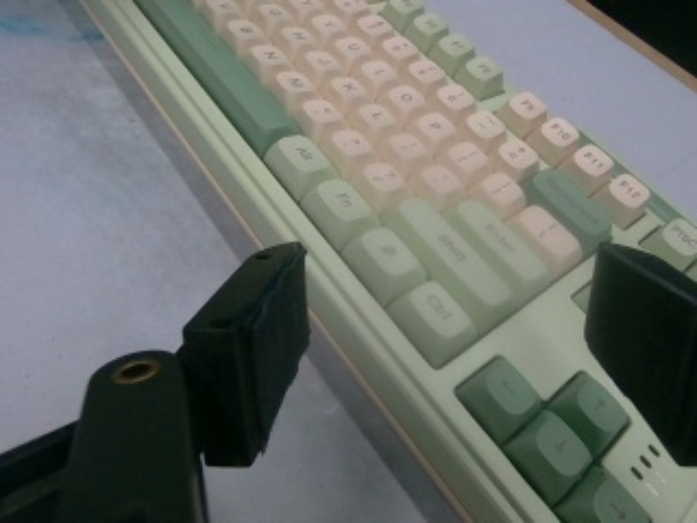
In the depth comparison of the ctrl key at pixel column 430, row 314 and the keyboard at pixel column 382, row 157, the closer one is the ctrl key.
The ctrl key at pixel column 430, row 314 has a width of 2 cm.
